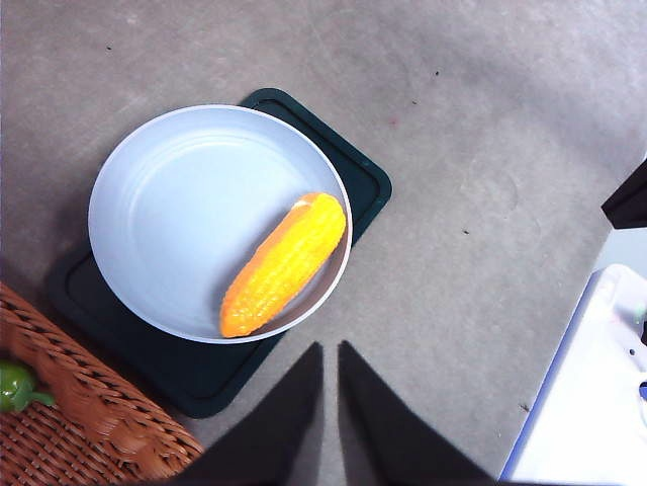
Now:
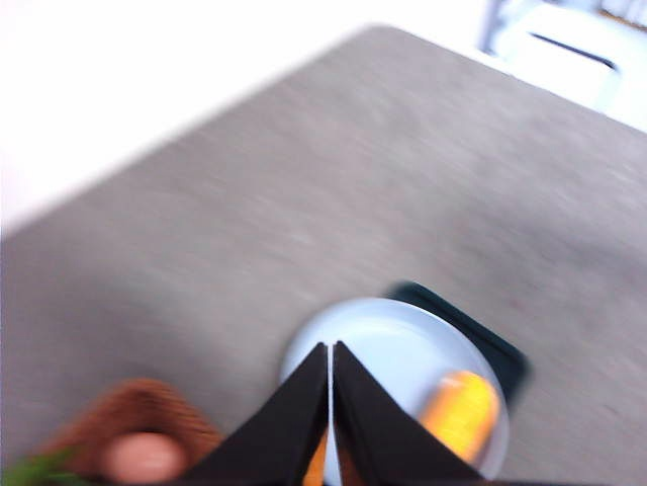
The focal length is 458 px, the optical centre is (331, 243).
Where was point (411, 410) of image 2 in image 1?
[256, 231]
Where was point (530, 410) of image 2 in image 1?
[384, 232]
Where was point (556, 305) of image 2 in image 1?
[432, 123]
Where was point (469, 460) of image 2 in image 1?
[310, 280]
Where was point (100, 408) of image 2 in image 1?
out of view
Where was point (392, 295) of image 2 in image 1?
[248, 102]
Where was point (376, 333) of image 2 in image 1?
[223, 146]
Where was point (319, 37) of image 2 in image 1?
out of view
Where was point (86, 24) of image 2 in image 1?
out of view
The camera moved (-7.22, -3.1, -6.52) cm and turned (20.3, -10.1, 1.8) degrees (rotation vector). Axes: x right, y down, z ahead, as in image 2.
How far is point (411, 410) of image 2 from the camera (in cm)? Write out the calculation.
Match in image 1: (256, 231)
Lens distortion: small
With the camera's turn undone = (256, 231) rotated by (-20.3, 10.1, -1.8) degrees = (339, 400)
Shift in x = 339 - 411 = -72 px
Pixels from centre = 339 - 331 = 8 px
Depth = (focal length * move right - pixels from centre * move ahead) / shift = (458 * (-7.22) - 8 * (-6.52)) / (-72) = (-3306.76 - (-52.16)) / (-72) = -3254.6 / (-72) = 45.2 cm
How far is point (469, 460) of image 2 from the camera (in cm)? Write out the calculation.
Match in image 1: (310, 280)
Lens distortion: small
With the camera's turn undone = (310, 280) rotated by (-20.3, 10.1, -1.8) degrees = (398, 457)
Shift in x = 398 - 469 = -71 px
Pixels from centre = 398 - 331 = 67 px
Depth = (focal length * move right - pixels from centre * move ahead) / shift = (458 * (-7.22) - 67 * (-6.52)) / (-71) = (-3306.76 - (-436.84)) / (-71) = -2869.92 / (-71) = 40.4 cm
